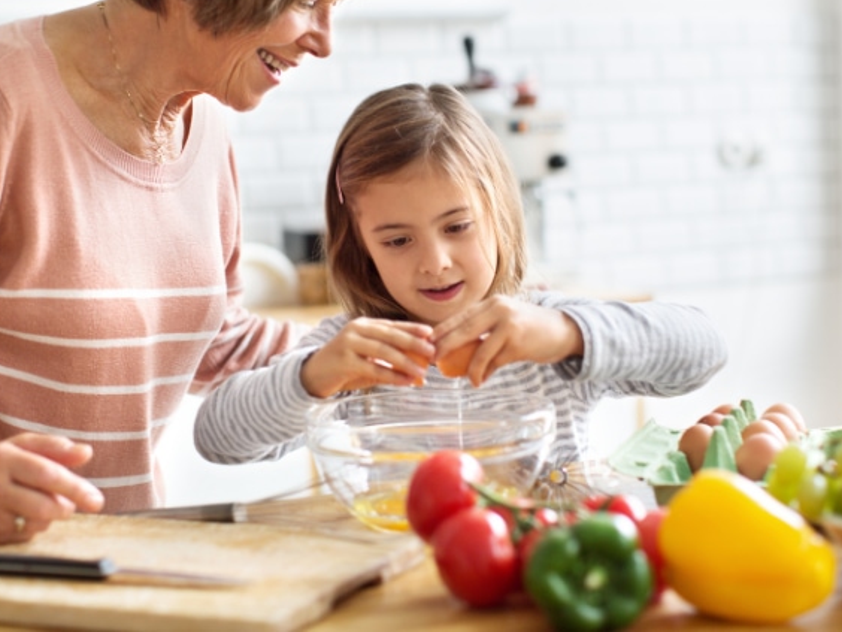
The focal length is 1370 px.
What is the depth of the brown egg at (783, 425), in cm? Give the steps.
Opposite edges: (767, 411), (802, 433)
Physical size ≈ 4.4 cm
Size in pixels = √((802 - 767)² + (433 - 411)²) = 41 px
Distance = focal length · physical size / size in pixels = 1370 · 4.4 / 41 = 147.0 cm
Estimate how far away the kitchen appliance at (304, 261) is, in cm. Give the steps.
Opposite edges: (301, 226), (312, 305)
Physical size ≈ 21.7 cm
Size in pixels = √((312 - 301)² + (305 - 226)²) = 80 px
Distance = focal length · physical size / size in pixels = 1370 · 21.7 / 80 = 371.6 cm
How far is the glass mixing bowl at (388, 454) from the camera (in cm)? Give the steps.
Opposite edges: (307, 446), (556, 427)
Physical size ≈ 25.3 cm
Size in pixels = √((556 - 307)² + (446 - 427)²) = 250 px
Distance = focal length · physical size / size in pixels = 1370 · 25.3 / 250 = 138.6 cm
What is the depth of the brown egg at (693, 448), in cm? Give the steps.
Opposite edges: (707, 417), (690, 468)
Physical size ≈ 5.7 cm
Size in pixels = √((707 - 690)² + (468 - 417)²) = 54 px
Distance = focal length · physical size / size in pixels = 1370 · 5.7 / 54 = 144.6 cm
